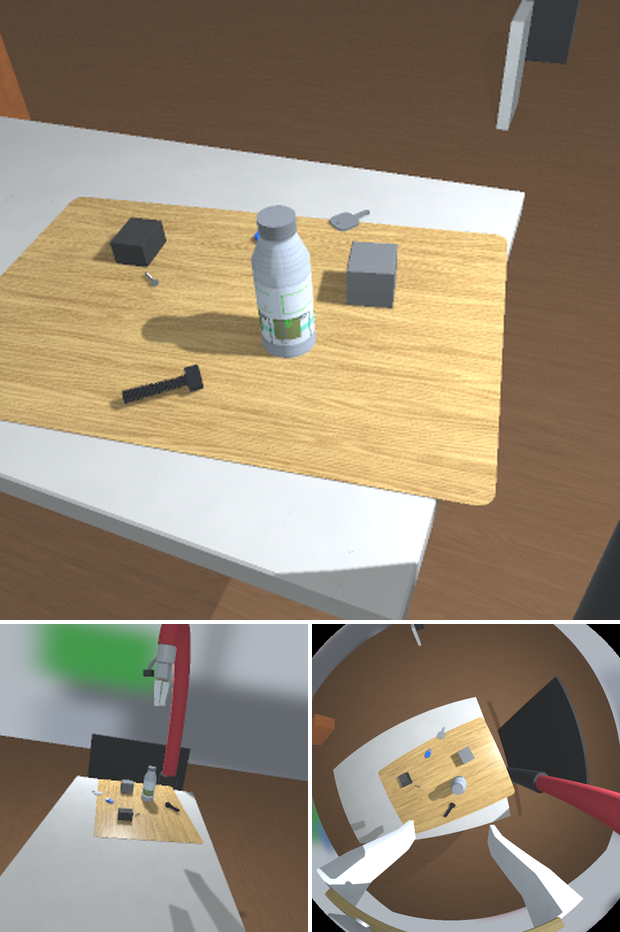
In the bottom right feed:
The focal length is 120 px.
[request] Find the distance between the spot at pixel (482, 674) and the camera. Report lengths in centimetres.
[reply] 120.1 cm.
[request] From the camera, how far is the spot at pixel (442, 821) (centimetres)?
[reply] 47.0 cm.
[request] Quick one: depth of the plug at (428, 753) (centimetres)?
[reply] 42.6 cm.
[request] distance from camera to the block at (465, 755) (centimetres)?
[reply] 39.6 cm.
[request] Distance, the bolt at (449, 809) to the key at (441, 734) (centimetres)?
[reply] 28.2 cm.
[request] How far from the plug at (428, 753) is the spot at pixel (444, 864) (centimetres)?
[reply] 181.9 cm.
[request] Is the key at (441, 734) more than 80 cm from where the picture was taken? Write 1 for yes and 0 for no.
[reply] 0
